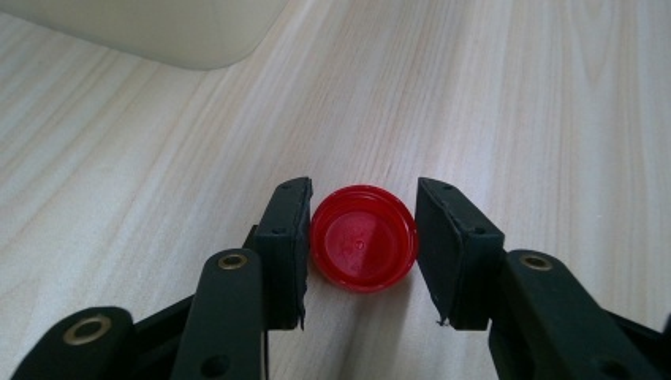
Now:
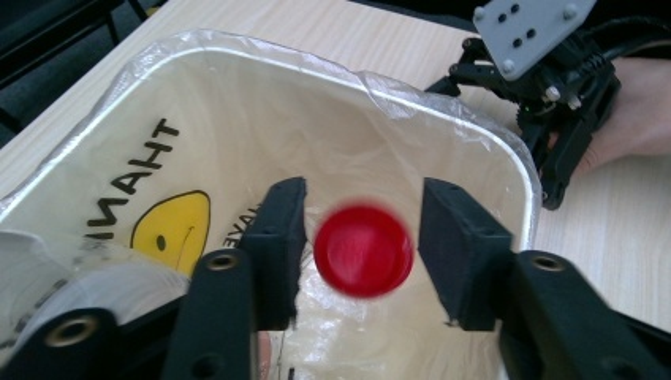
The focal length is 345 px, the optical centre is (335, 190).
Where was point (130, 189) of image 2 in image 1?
out of view
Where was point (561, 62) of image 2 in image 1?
moved
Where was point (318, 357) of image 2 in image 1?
out of view
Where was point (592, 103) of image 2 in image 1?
moved
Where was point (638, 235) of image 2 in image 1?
out of view
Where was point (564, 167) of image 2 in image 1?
moved
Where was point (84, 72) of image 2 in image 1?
out of view
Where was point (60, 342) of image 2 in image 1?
on the gripper
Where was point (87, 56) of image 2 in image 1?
out of view
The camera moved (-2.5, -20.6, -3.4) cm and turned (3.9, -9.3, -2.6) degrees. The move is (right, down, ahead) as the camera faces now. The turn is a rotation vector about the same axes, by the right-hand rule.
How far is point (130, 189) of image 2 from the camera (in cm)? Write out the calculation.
In image 1: out of view, so can't triangulate
Depth ≈ 15.5 cm
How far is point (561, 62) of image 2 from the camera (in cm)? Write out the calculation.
In image 1: it moved, so can't triangulate
Depth ≈ 18.5 cm
